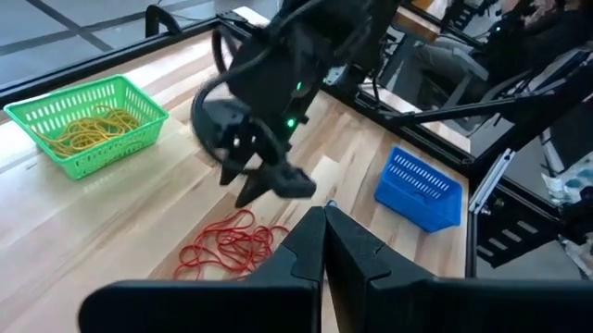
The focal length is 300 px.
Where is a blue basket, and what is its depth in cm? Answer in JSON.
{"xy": [410, 180], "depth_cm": 61.0}
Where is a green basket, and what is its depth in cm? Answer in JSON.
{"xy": [44, 114], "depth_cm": 39.6}
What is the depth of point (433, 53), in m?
1.785
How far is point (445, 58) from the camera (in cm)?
175.0
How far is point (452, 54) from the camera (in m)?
1.705
